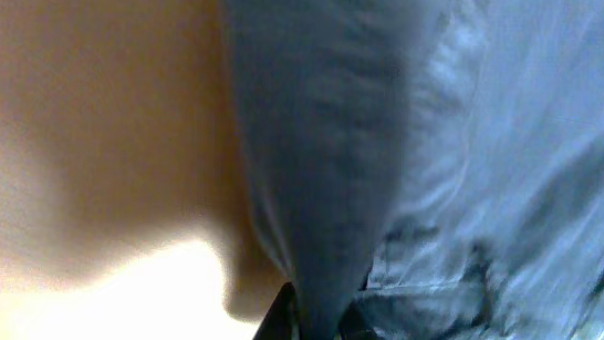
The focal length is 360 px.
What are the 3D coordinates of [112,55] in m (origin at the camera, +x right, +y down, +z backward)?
(-0.048, -0.029, -0.092)

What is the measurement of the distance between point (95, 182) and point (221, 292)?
0.164ft

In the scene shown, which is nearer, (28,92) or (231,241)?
(28,92)

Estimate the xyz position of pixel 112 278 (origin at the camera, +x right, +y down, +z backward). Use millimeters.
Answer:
(-54, 31, -102)

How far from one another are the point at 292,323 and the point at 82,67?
79mm

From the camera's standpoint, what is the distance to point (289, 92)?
9.9cm

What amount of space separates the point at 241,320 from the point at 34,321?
0.057 metres

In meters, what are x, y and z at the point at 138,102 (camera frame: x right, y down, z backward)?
(-0.043, -0.018, -0.096)

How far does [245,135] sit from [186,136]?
16 millimetres

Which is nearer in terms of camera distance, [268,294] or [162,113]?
[162,113]

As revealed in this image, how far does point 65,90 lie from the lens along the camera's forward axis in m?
0.090

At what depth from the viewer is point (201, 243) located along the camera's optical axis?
10.9 centimetres

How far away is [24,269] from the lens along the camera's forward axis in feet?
0.309

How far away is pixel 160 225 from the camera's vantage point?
0.342 feet

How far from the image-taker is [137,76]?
9.5 cm

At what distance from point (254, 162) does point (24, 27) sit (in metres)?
0.061

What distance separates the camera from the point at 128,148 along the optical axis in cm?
9.7

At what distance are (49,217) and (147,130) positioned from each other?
0.109 feet

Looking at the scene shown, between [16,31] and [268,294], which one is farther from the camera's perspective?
[268,294]

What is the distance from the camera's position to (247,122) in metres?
0.098

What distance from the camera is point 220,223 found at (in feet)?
0.355
